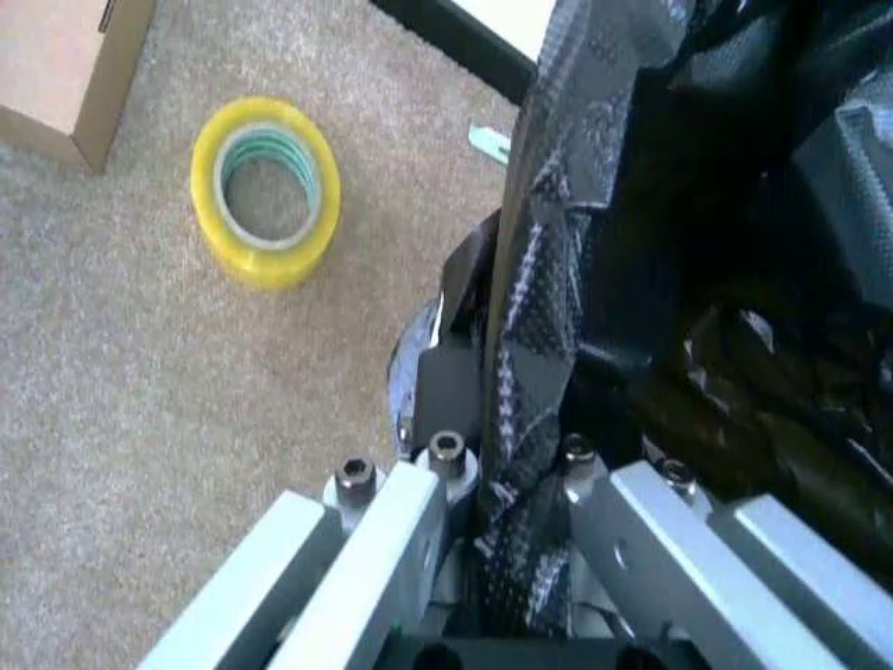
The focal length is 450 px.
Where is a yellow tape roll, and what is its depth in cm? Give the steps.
Position in the image: (249, 129)
Opposite edges: (191, 193), (339, 193)
Apparent size = 339 - 191 = 148 px
Physical size ~ 12.1 cm
Depth = focal length * physical size / apparent size = 450 * 12.1 / 148 = 36.8 cm
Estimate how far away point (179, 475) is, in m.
0.364
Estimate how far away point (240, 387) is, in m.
0.394
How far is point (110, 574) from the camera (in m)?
0.337
